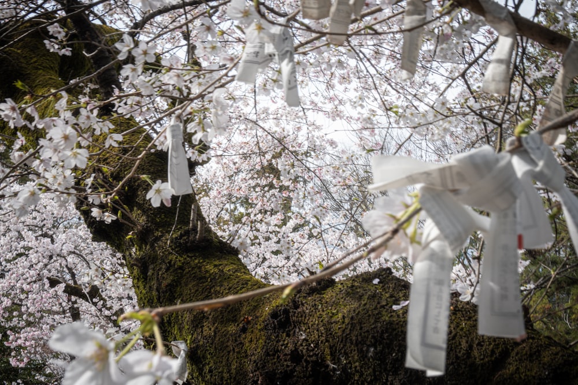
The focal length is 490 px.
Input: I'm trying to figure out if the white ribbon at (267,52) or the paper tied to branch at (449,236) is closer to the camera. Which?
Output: the paper tied to branch
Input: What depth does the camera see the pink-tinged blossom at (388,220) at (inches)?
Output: approximately 11.0 in
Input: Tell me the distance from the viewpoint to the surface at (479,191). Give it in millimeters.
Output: approximately 256 mm
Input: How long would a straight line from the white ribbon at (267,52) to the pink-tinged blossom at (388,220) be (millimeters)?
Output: approximately 214 mm
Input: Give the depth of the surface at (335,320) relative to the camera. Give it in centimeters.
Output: approximately 52.1 cm
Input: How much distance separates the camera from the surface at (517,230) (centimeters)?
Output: approximately 26.2 cm
